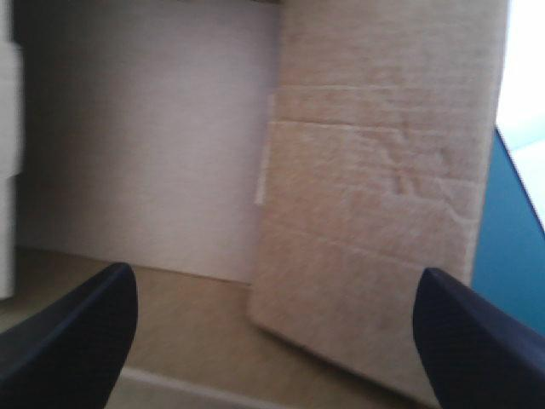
Prompt: please estimate depth for the spot at (83, 174)
A) 277 millimeters B) 955 millimeters C) 515 millimeters
Response: A)

Prompt: Need to know the nearer one: the spot at (240, 29) or the spot at (433, 319).
A) the spot at (240, 29) B) the spot at (433, 319)
Response: B)

Prompt: Of the spot at (79, 295) and the spot at (94, 248), which lies nearer to the camera?
A) the spot at (94, 248) B) the spot at (79, 295)
Response: B)

